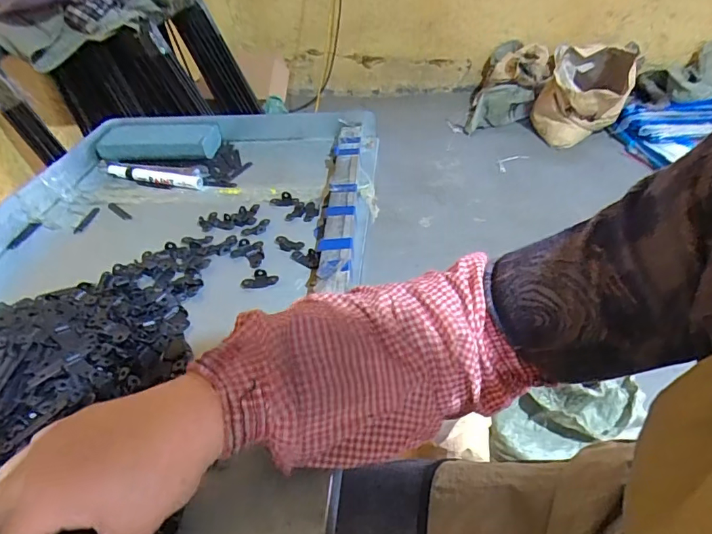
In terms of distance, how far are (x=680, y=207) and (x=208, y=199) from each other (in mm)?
484

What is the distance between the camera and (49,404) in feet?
1.115

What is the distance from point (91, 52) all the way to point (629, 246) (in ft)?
4.852

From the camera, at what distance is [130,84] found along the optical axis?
4.527 ft

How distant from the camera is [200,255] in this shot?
47.4 centimetres

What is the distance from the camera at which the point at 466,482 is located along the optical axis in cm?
46.7

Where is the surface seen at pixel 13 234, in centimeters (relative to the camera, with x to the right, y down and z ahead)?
(-38.1, -3.6, 52.5)

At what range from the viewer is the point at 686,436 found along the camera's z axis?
22.1 centimetres

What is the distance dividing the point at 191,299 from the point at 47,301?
13.2 centimetres

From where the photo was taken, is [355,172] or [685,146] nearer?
[355,172]

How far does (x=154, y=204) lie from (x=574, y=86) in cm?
200.4

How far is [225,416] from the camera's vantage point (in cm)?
24.8

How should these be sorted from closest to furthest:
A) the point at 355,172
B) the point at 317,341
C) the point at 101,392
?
the point at 317,341, the point at 101,392, the point at 355,172

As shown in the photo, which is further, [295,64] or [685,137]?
[295,64]

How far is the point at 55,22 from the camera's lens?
45.52 inches

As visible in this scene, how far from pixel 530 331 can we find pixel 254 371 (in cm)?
17.8

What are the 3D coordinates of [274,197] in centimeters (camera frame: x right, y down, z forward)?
(-9.6, -8.2, 55.1)

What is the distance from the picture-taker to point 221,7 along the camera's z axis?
228.3 centimetres

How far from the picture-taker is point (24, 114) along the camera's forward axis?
4.015ft

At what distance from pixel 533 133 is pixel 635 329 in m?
2.148

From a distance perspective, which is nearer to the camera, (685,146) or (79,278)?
(79,278)

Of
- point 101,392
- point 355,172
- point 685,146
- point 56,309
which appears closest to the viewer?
point 101,392

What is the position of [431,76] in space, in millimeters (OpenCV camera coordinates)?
(413, -1041, 2495)
